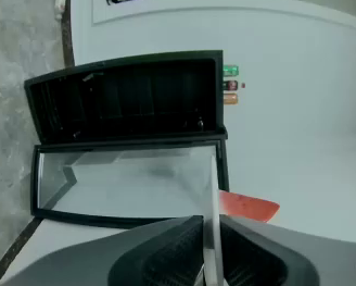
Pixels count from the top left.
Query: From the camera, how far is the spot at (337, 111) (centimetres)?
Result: Maybe 79.8 centimetres.
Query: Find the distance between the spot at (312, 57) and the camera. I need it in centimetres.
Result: About 71.3 centimetres from the camera.
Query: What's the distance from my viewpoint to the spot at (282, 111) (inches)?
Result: Depth: 34.7 inches.
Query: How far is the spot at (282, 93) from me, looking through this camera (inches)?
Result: Depth: 33.0 inches.
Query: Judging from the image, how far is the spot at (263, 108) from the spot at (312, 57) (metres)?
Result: Straight line: 0.464 metres.
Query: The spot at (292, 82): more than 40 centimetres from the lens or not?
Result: yes
